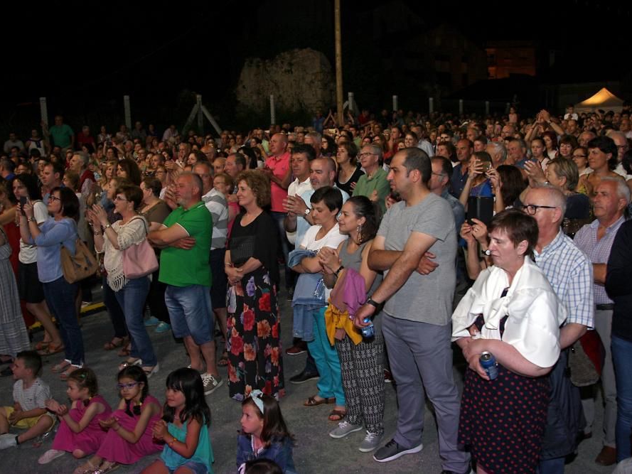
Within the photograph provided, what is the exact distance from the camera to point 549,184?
5464 millimetres

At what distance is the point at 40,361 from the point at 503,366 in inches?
154

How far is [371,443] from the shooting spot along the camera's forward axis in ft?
15.5

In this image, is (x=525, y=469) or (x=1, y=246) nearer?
(x=525, y=469)

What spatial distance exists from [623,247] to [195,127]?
79.8 feet

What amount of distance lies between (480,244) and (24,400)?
3788 millimetres

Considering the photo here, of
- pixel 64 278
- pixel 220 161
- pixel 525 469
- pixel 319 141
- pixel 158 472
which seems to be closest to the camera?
pixel 525 469

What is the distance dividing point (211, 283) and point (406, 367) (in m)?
2.30

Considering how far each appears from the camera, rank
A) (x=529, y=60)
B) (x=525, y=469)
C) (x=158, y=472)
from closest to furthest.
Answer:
1. (x=525, y=469)
2. (x=158, y=472)
3. (x=529, y=60)

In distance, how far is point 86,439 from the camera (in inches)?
195

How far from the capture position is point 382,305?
5018mm

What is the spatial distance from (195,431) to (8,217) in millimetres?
3807

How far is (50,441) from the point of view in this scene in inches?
207

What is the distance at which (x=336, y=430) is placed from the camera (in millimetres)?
4939

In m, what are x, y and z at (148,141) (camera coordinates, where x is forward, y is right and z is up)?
(17.10, -4.23, 2.41)

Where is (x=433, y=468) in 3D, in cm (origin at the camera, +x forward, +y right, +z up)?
(440, 77, -152)

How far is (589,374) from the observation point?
12.0ft

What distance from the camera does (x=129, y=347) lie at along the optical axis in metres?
6.88

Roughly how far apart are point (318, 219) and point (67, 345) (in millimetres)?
3043

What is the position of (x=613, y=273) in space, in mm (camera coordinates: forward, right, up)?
(3728, 1666, -207)

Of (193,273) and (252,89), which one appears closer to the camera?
(193,273)

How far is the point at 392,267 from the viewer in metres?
4.10
